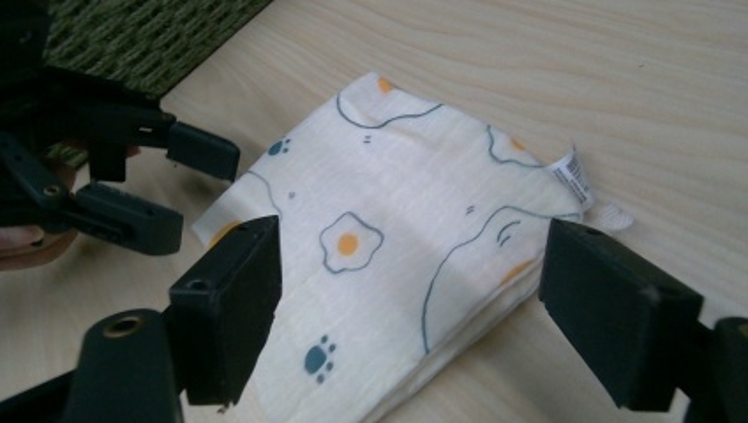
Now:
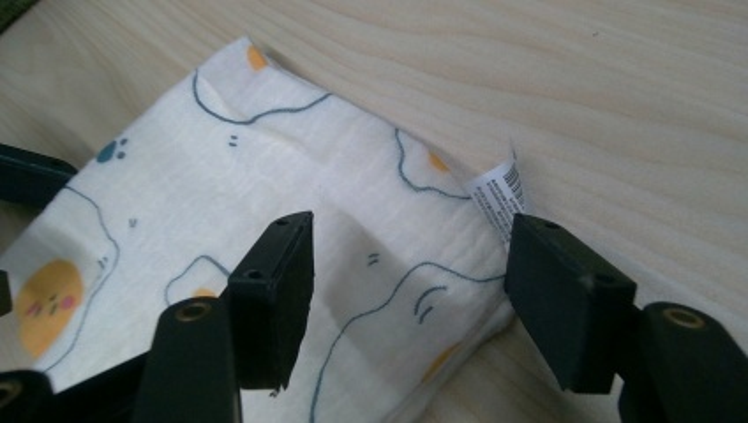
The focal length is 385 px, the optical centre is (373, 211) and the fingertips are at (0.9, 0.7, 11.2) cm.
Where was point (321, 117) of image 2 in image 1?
[436, 119]
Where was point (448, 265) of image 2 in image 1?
[522, 206]
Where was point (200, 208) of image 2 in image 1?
[344, 183]
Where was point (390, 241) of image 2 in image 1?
[482, 196]
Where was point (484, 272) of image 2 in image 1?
[549, 211]
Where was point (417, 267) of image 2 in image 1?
[499, 210]
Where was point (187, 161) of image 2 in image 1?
[333, 153]
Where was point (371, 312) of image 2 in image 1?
[468, 242]
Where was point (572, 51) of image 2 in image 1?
[622, 78]
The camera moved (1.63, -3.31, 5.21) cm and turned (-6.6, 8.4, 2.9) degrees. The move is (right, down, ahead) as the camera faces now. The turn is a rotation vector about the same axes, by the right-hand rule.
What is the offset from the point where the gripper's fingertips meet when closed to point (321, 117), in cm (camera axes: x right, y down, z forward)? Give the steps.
Same point in image 1: (436, 119)
Lens distortion: small
With the camera's turn undone = (436, 119) rotated by (6.6, -8.4, -2.9) degrees = (374, 70)
Parallax in x = 374 − 321 = 53 px
Pixels from centre = 374 − 373 = 1 px
Depth = (focal length × move right − pixels from centre × move ahead) ÷ parallax = (385 × 1.63 − 1 × 5.21) ÷ 53 = (627.55 − 5.21) ÷ 53 = 622.34 ÷ 53 = 11.7 cm
Right of the camera = (x − centre x) × depth ÷ focal length = (321 − 373) × 11.7 ÷ 385 = -1.6 cm
Down from the camera = (y − centre y) × depth ÷ focal length = (117 − 211) × 11.7 ÷ 385 = -2.9 cm
Offset = (right, down, depth) − fingertips = (-1.6, -2.9, 11.7) − (0.9, 0.7, 11.2) = (-2.5, -3.6, 0.5) cm
Between the fingers? no
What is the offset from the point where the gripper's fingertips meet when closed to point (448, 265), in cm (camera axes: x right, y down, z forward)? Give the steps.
Same point in image 1: (522, 206)
Lens distortion: small
With the camera's turn undone = (522, 206) rotated by (6.6, -8.4, -2.9) degrees = (460, 157)
Parallax in y = 157 − 265 = -108 px
Pixels from centre = 157 − 211 = -54 px
Depth = (focal length × move down − pixels from centre × move ahead) ÷ parallax = (385 × (-3.31) − (-54) × 5.21) ÷ (-108) = (-1274.35 − (-281.34)) ÷ (-108) = -993.01 ÷ (-108) = 9.2 cm
Right of the camera = (x − centre x) × depth ÷ focal length = (448 − 373) × 9.2 ÷ 385 = 1.8 cm
Down from the camera = (y − centre y) × depth ÷ focal length = (265 − 211) × 9.2 ÷ 385 = 1.3 cm
Offset = (right, down, depth) − fingertips = (1.8, 1.3, 9.2) − (0.9, 0.7, 11.2) = (0.9, 0.6, -2.0) cm
Between the fingers? yes
